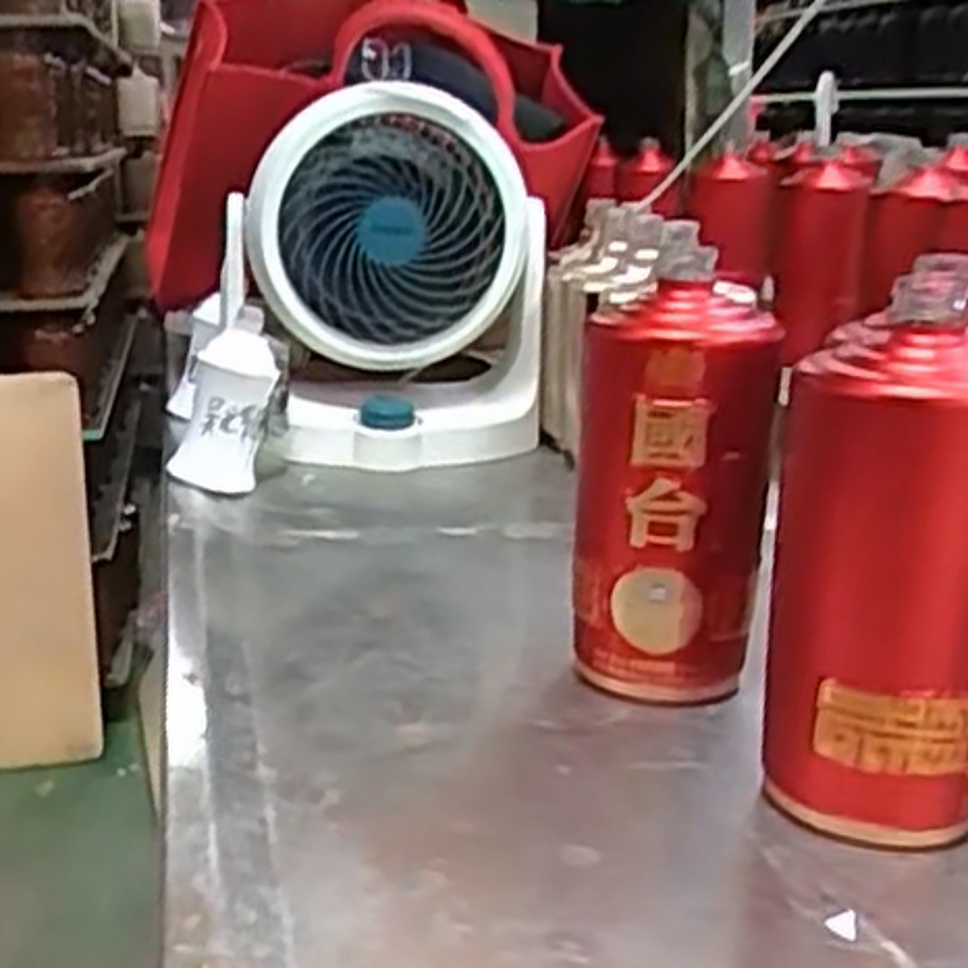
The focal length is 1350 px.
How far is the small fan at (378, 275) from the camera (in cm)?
99.1
